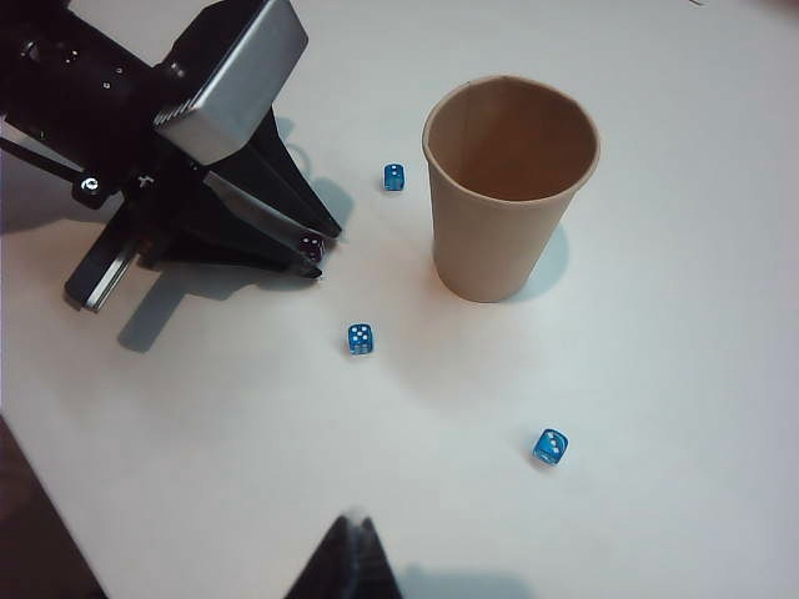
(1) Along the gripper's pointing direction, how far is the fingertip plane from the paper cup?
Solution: The paper cup is 0.220 metres ahead.
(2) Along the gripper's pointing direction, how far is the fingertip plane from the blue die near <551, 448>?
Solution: The blue die near <551, 448> is 0.120 metres ahead.
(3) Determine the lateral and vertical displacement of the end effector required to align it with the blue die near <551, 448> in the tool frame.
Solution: Go 0.071 metres to the right and 0.108 metres down.
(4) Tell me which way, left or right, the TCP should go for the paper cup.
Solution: From what I can see, right.
